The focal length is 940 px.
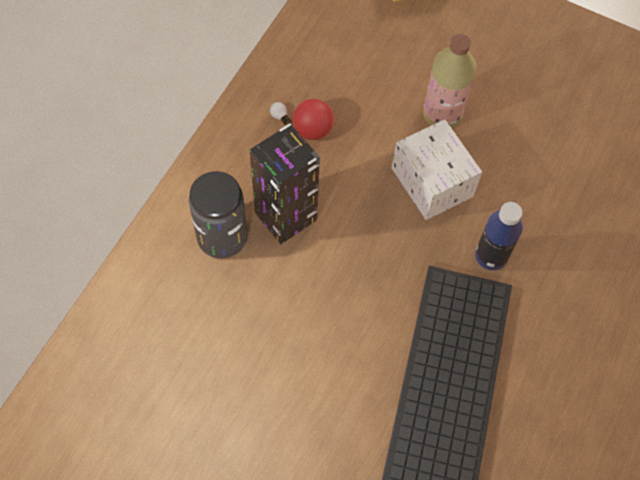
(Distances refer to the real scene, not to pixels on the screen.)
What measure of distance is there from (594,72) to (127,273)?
858 millimetres

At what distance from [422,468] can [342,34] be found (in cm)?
76.1

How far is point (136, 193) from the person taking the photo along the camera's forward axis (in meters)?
2.185

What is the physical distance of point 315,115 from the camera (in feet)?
4.893

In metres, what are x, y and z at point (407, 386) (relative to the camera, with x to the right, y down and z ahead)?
(0.126, 0.212, 1.357)

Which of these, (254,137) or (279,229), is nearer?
(279,229)

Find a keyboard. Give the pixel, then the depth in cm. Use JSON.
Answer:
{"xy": [449, 379], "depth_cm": 136.3}

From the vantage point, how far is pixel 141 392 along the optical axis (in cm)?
135.9

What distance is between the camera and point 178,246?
1459 mm

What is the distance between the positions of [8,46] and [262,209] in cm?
123.2

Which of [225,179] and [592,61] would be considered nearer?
[225,179]

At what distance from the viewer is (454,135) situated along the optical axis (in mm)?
1461

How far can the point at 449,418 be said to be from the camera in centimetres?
133.6

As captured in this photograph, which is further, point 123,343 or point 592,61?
point 592,61

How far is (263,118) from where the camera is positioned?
1.562 m

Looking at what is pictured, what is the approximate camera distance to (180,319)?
140.8 cm

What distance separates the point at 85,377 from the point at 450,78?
0.705m

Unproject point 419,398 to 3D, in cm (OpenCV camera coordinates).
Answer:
(14.3, 22.8, 135.0)
